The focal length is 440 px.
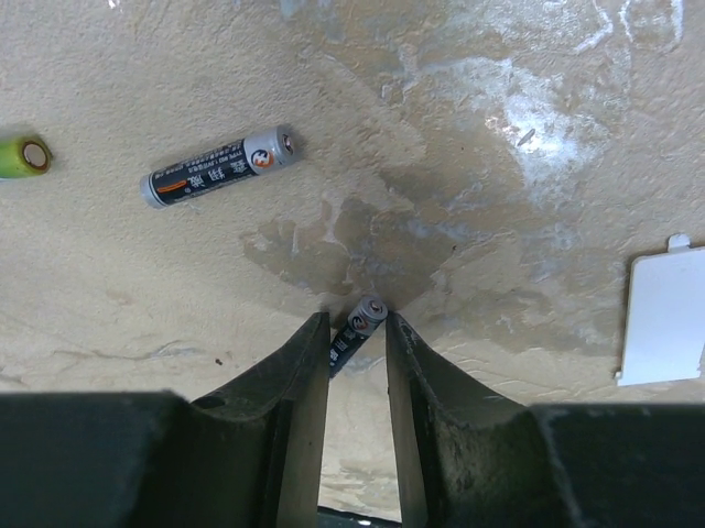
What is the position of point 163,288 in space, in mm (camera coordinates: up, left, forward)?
(-6, 68, 148)

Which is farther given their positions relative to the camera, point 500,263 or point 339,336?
point 339,336

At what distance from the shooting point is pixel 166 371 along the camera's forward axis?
18.0cm

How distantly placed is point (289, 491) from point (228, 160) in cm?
7.5

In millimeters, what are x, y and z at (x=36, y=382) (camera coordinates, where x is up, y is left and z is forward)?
(-51, 147, 193)

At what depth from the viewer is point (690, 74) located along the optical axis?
0.093 meters

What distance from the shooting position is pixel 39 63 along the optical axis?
4.02 inches

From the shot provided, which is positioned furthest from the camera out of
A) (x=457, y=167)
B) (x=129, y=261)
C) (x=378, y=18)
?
(x=129, y=261)

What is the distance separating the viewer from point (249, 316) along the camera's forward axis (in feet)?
0.505

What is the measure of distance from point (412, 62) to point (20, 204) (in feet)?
0.402

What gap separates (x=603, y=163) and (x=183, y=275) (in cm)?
12.8

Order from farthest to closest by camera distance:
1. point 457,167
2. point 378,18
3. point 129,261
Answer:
1. point 129,261
2. point 457,167
3. point 378,18

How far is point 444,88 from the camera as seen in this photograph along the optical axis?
9.9 centimetres

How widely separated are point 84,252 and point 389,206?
0.331ft

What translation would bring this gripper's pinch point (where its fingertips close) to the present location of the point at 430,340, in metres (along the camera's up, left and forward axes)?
(-0.007, -0.026, 0.006)

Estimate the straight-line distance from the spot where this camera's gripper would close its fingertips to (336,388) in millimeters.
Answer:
43

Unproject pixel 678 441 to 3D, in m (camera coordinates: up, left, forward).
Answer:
(-0.013, -0.023, 0.032)

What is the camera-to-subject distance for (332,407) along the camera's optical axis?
0.188m

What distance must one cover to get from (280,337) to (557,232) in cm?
10.0

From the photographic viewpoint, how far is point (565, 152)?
0.106 metres

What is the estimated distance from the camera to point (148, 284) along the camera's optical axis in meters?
0.148

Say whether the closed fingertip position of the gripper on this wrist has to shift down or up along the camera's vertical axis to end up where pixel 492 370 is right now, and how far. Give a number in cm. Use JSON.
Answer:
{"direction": "down", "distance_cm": 2.0}

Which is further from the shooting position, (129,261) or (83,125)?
(129,261)

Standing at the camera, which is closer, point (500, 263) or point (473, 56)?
point (473, 56)

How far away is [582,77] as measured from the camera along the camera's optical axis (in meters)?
0.095

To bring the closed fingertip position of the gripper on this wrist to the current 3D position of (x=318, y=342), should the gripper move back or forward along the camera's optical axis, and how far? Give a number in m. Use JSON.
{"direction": "back", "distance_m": 0.033}

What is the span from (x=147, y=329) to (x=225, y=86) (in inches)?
4.03
